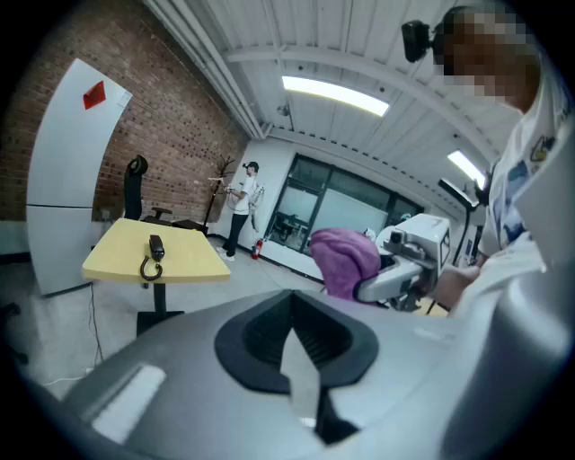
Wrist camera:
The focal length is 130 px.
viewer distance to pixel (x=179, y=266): 0.44 m
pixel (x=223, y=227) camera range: 2.95 m
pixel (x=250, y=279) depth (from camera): 1.93 m
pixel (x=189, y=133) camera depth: 1.38 m
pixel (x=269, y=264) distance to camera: 2.77 m
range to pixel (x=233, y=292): 1.50 m
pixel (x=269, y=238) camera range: 2.96 m
